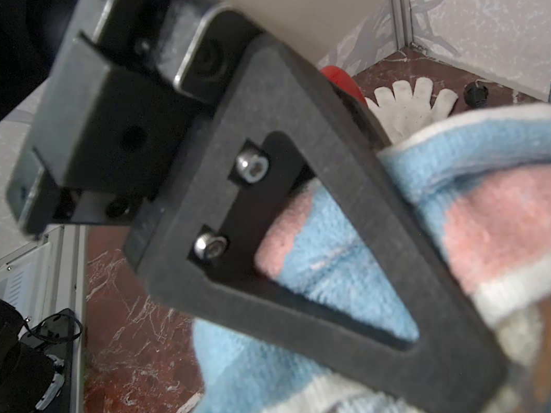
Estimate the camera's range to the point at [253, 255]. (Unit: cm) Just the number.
9.3

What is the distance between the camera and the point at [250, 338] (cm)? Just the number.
8.9

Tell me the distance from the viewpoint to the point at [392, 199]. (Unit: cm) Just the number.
6.8

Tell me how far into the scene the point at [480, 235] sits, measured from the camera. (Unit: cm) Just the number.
6.3

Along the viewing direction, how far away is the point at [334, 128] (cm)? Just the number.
7.1

